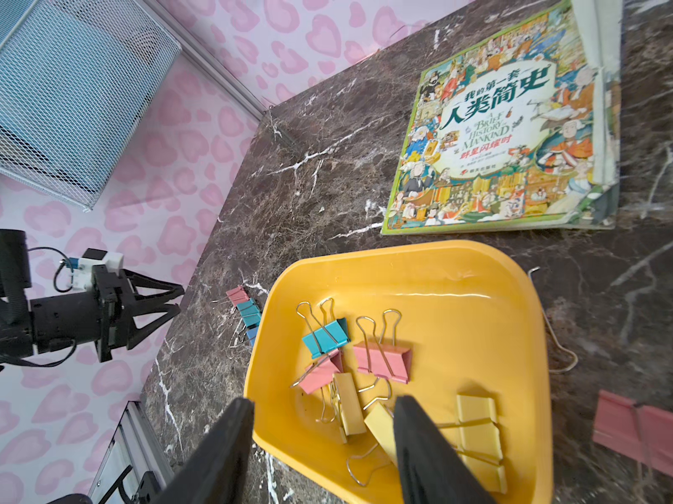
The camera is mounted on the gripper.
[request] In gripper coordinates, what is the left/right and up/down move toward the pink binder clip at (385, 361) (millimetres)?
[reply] Right: 57 millimetres, then down: 102 millimetres.
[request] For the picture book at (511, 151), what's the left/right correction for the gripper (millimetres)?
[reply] Right: 171 millimetres.
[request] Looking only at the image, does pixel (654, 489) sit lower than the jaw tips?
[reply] Yes.
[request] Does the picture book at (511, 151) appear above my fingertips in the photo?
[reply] Yes.
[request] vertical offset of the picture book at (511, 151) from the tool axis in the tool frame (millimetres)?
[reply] Up: 51 millimetres.
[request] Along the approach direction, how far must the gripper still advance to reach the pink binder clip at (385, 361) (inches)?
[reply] 4.7 inches.
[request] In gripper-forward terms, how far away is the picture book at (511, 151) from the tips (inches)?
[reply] 8.0 inches.
